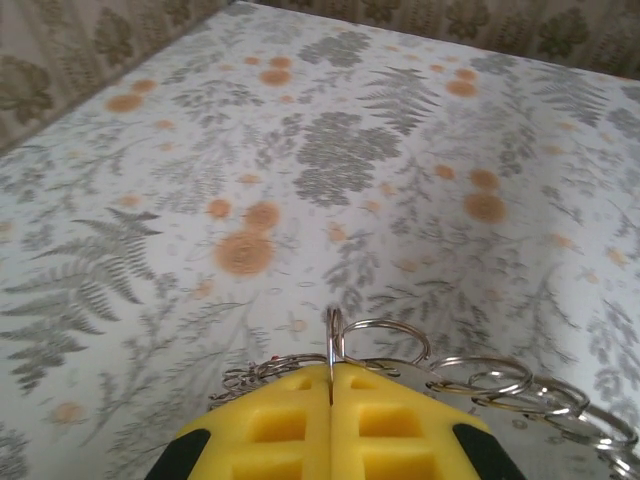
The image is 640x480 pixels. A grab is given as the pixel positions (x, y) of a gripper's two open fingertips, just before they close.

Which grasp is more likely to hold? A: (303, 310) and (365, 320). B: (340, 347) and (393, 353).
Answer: A

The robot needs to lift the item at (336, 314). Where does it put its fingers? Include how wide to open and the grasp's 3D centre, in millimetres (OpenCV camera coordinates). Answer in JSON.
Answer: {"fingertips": [[294, 315], [372, 327]], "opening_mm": 56, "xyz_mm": [7, 57, 273]}

